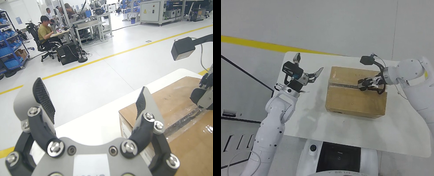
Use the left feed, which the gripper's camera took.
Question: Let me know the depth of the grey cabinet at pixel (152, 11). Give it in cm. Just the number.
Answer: 363.7

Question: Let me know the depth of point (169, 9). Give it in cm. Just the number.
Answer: 360.8

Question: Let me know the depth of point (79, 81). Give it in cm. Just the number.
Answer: 183.2

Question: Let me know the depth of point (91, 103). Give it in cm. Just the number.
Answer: 141.4

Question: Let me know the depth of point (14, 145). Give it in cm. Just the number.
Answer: 100.5

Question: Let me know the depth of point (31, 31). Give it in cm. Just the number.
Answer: 258.6

